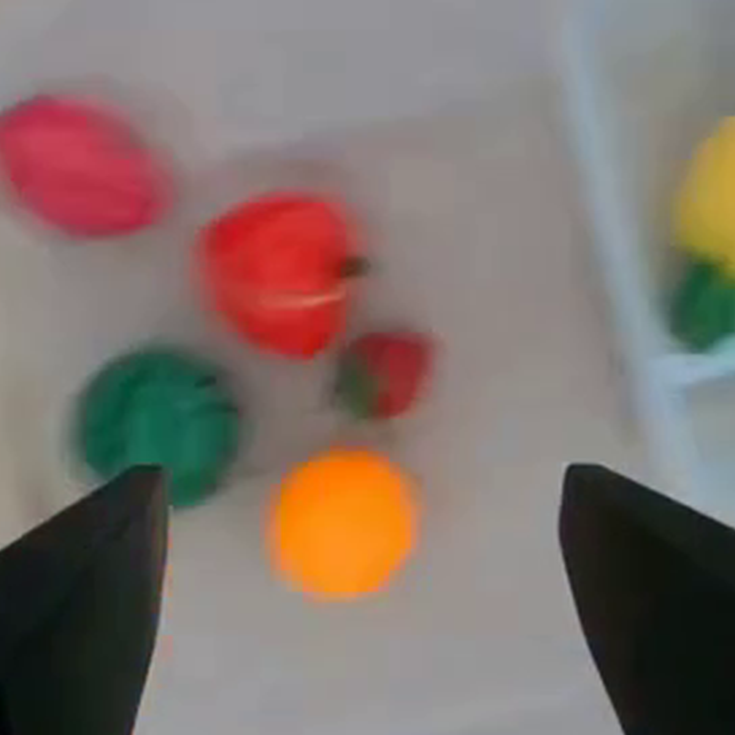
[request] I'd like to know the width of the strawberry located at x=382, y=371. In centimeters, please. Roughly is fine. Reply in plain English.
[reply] The width of the strawberry located at x=382, y=371 is 3 cm.
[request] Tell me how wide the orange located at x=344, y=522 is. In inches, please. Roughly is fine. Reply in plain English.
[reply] The real width of the orange located at x=344, y=522 is roughly 2 in.
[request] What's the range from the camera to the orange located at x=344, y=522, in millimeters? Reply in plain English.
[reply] From the viewpoint of this photo, the orange located at x=344, y=522 is 308 mm away.
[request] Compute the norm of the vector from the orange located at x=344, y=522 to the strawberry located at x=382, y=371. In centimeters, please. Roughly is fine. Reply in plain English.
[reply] distance from the orange located at x=344, y=522 to the strawberry located at x=382, y=371 is roughly 6 cm
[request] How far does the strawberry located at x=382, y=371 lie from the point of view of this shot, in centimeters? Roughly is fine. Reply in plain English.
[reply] In this image, the depth of the strawberry located at x=382, y=371 is roughly 32 cm.
